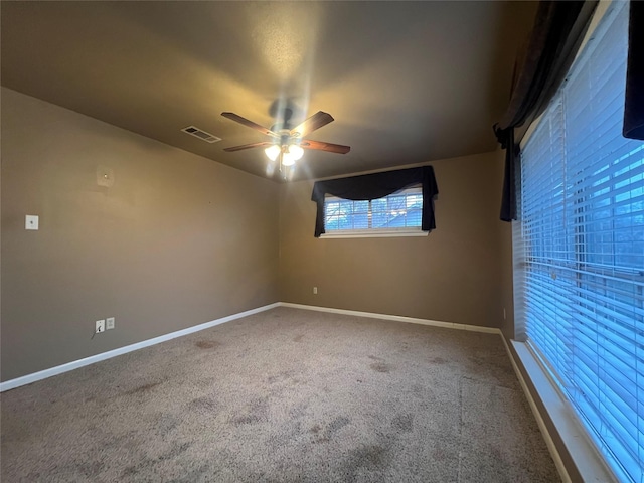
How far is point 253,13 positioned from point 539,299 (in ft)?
8.78

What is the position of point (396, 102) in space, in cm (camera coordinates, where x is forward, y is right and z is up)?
(227, 65, 120)

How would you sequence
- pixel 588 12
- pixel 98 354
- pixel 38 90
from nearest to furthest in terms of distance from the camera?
pixel 588 12 → pixel 38 90 → pixel 98 354

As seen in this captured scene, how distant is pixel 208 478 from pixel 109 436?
0.79 meters

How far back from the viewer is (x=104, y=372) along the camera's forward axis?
2.38m

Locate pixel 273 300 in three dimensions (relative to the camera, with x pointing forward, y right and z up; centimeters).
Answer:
(492, -92, -110)

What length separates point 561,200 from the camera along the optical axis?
4.96ft

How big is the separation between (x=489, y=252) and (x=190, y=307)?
160 inches

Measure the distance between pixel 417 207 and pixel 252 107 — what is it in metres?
2.73

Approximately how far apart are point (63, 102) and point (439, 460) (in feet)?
12.7

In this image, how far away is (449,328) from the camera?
3.64 meters

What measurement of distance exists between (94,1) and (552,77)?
2.40m

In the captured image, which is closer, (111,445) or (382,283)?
(111,445)

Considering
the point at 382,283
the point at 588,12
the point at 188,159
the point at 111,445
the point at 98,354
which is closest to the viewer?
the point at 588,12

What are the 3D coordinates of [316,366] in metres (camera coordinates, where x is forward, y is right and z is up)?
(2.48, -0.05, -1.18)

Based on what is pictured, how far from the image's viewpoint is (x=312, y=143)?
2.46 m

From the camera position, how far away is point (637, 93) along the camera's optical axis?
0.65m

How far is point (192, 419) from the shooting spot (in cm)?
173

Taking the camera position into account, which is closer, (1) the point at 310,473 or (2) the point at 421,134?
(1) the point at 310,473

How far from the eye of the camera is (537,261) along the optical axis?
2.07 metres

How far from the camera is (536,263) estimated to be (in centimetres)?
205

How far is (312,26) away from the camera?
150 cm

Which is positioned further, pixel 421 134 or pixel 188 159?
pixel 188 159
